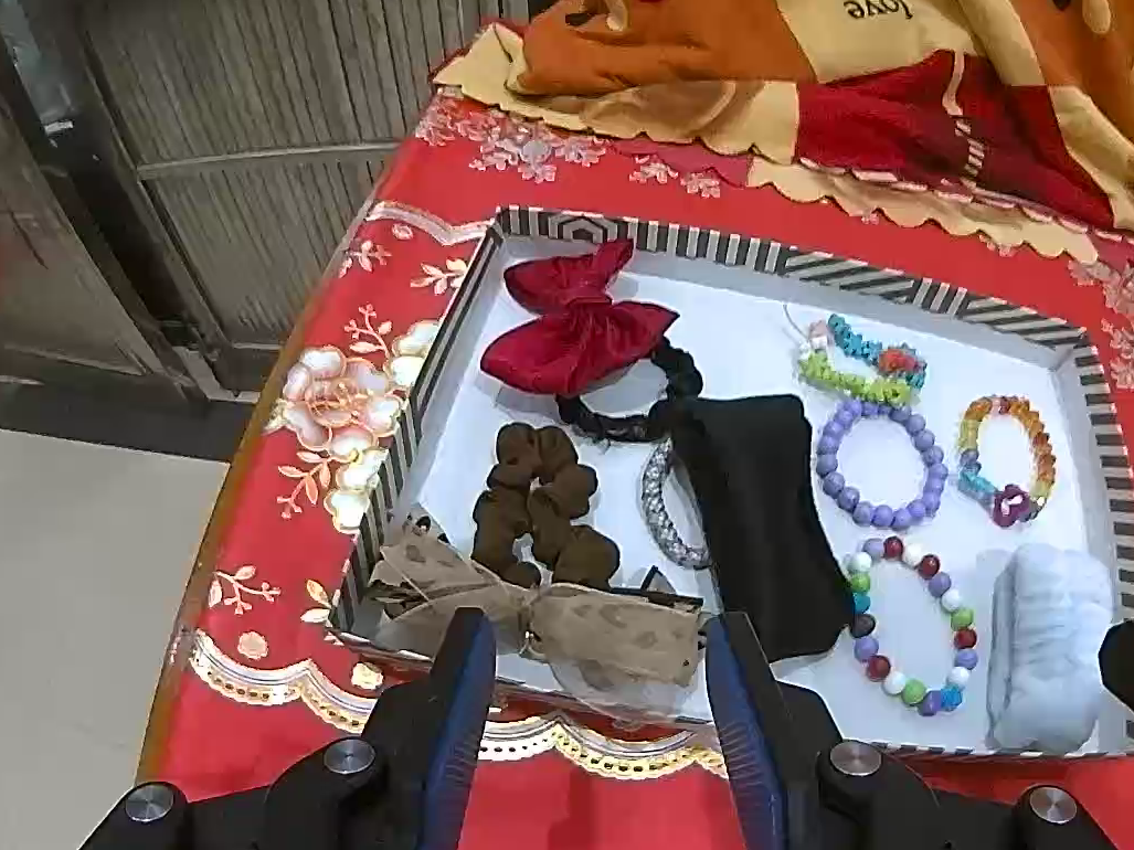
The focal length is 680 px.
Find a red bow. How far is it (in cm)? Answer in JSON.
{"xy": [579, 329], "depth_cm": 29.4}
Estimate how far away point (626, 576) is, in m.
0.267
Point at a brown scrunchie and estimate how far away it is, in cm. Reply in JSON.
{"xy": [540, 517], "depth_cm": 25.8}
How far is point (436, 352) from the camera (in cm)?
28.4
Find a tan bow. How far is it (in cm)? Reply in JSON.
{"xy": [540, 616], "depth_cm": 22.4}
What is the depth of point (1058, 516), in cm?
28.0
